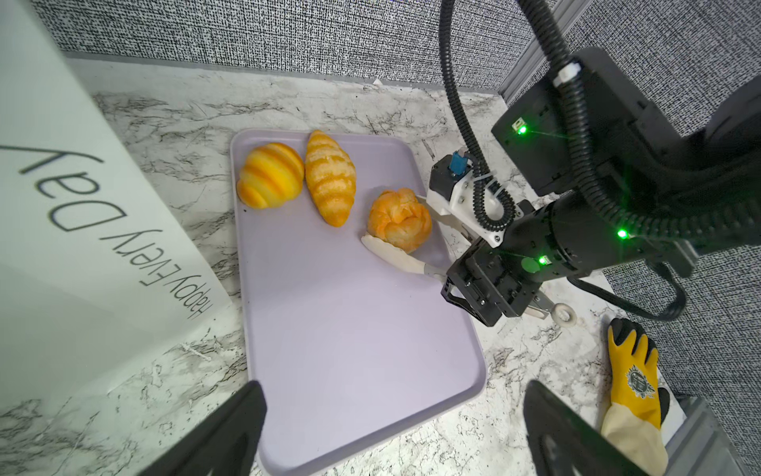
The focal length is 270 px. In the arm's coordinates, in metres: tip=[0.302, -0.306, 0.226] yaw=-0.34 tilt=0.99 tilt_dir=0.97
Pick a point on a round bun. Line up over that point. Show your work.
Round bun: at (400, 219)
Going straight down, the gripper lands at: (313, 393)
Error right in the picture ≈ 0.081 m
Error up in the picture ≈ 0.187 m
Picture right, in the arm's axes = (cos(yaw), sin(yaw)) = (cos(-0.34), sin(-0.34)) = (0.943, -0.333)
Picture up, in the arm's axes = (-sin(yaw), cos(yaw)) = (0.333, 0.943)
Move = error right × picture right + error up × picture up = 0.081 × (0.943, -0.333) + 0.187 × (0.333, 0.943) = (0.139, 0.149) m
Target = tip + move = (0.302, -0.306) + (0.139, 0.149) = (0.441, -0.157) m
Distance to move = √(0.139² + 0.149²) = 0.204 m
Already lined up (within 0.02 m)? 0.204 ≥ 0.02, so no
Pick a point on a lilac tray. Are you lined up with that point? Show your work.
Lilac tray: at (349, 329)
Going straight down, the gripper lands at: (313, 393)
Error right in the picture ≈ 0.033 m
Error up in the picture ≈ 0.062 m
Picture right, in the arm's axes = (cos(yaw), sin(yaw)) = (cos(-0.34), sin(-0.34)) = (0.943, -0.333)
Picture up, in the arm's axes = (-sin(yaw), cos(yaw)) = (0.333, 0.943)
Move = error right × picture right + error up × picture up = 0.033 × (0.943, -0.333) + 0.062 × (0.333, 0.943) = (0.052, 0.047) m
Target = tip + move = (0.302, -0.306) + (0.052, 0.047) = (0.354, -0.259) m
Distance to move = √(0.052² + 0.047²) = 0.070 m
Lined up (within 0.02 m)? 0.070 ≥ 0.02, so no
